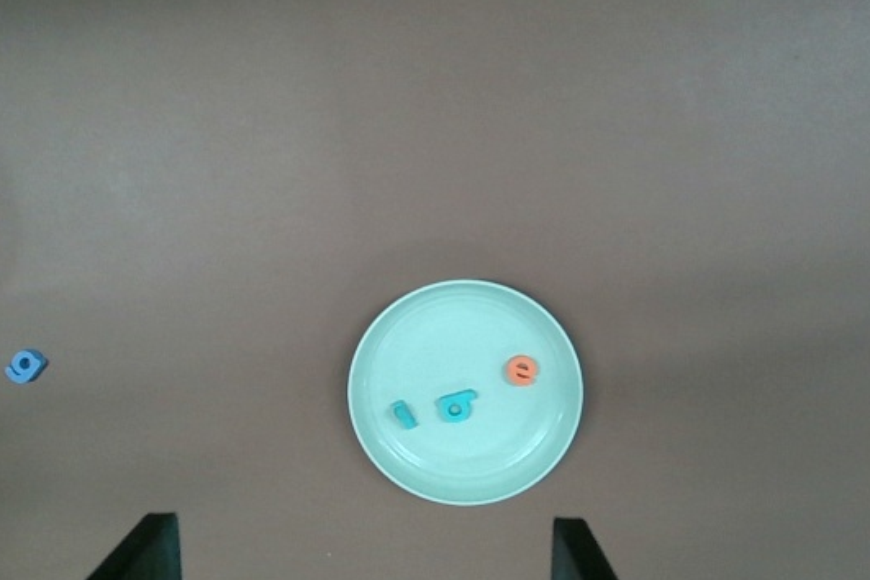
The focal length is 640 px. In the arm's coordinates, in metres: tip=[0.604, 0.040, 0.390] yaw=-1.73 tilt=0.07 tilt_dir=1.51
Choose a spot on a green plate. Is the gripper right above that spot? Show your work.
Green plate: pixel (443, 330)
Spot straight below the gripper: (428, 315)
Error right in the image ≈ 0.012 m
Error up in the image ≈ -0.013 m
Image right, in the arm's axes = (cos(yaw), sin(yaw)) = (cos(-1.73), sin(-1.73)) = (-0.159, -0.987)
Image up, in the arm's axes = (-sin(yaw), cos(yaw)) = (0.987, -0.159)
Move = error right × image right + error up × image up = 0.012 × (-0.159, -0.987) + (-0.013) × (0.987, -0.159) = (-0.015, -0.010) m
Goal = tip + move = (0.604, 0.040) + (-0.015, -0.010) = (0.589, 0.030) m
Distance to move = √((-0.015)² + (-0.010)²) = 0.018 m
Lined up (within 0.02 m)? 0.018 < 0.02, so yes
